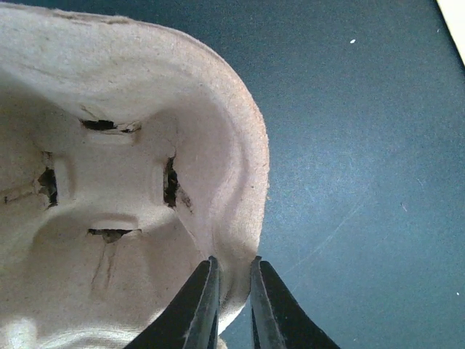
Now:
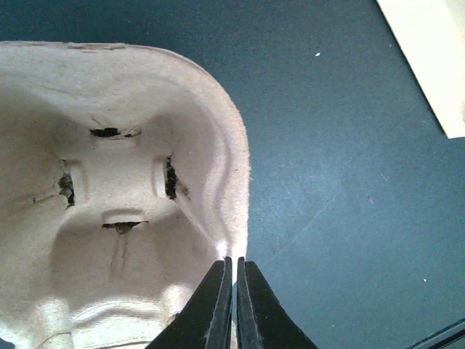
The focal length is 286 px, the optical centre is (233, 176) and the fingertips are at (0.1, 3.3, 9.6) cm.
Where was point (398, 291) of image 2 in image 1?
[427, 304]
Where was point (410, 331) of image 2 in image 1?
[438, 346]
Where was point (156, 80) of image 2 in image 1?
[164, 68]
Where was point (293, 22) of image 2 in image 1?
[326, 3]
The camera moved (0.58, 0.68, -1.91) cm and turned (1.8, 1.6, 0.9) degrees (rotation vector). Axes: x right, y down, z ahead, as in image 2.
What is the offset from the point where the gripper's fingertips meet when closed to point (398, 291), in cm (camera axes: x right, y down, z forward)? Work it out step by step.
In image 1: (427, 304)
Lens distortion: small
With the camera's turn undone = (427, 304) rotated by (-1.8, -1.6, -0.9) degrees = (420, 309)
Shift in x = 420 − 398 = 22 px
Pixels from centre = 420 − 233 = 187 px
Depth = (focal length × move right − pixels from centre × move ahead) ÷ shift = (286 × 0.58 − 187 × (-1.91)) ÷ 22 = (165.88 − (-357.17)) ÷ 22 = 523.05 ÷ 22 = 23.8 cm
Right of the camera ≈ 13.9 cm
Down from the camera ≈ 9.7 cm
Offset = (right, down, depth) − fingertips = (13.9, 9.7, 23.8) − (0.1, 3.3, 9.6) = (13.8, 6.4, 14.2) cm
Is that point where the fingertips would close? no
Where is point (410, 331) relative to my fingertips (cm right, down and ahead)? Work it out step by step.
In image 1: (438, 346)
Lens distortion: small
With the camera's turn undone = (438, 346) rotated by (-1.8, -1.6, -0.9) degrees = (433, 352)
Shift in x = 433 − 410 = 23 px
Pixels from centre = 433 − 233 = 200 px
Depth = (focal length × move right − pixels from centre × move ahead) ÷ shift = (286 × 0.58 − 200 × (-1.91)) ÷ 23 = (165.88 − (-382)) ÷ 23 = 547.88 ÷ 23 = 23.8 cm
Right of the camera ≈ 15.0 cm
Down from the camera ≈ 13.0 cm
Offset = (right, down, depth) − fingertips = (15.0, 13.0, 23.8) − (0.1, 3.3, 9.6) = (14.9, 9.7, 14.2) cm
Is that point where the fingertips would close? no
